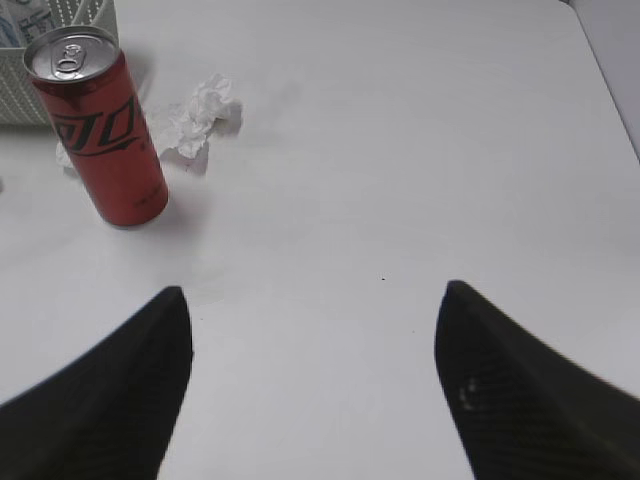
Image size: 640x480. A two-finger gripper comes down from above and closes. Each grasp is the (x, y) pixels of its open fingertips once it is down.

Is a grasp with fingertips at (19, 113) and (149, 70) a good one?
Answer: Yes

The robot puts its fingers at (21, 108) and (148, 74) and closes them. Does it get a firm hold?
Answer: Yes

